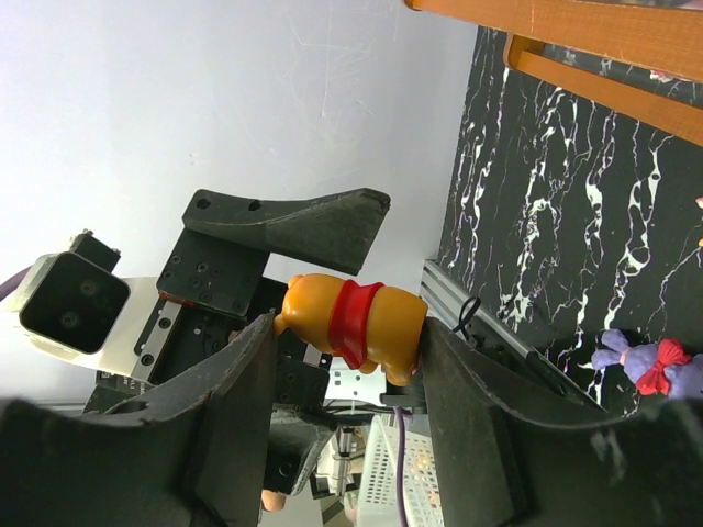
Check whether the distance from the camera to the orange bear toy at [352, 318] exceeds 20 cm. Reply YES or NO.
NO
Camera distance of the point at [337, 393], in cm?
50.4 cm
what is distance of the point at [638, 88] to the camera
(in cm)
32.3 cm
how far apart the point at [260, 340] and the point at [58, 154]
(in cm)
68.5 cm
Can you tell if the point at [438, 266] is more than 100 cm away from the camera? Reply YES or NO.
NO
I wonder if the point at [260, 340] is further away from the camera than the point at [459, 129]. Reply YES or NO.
NO
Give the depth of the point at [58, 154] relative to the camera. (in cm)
62.5 cm
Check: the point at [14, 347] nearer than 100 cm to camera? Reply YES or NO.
YES
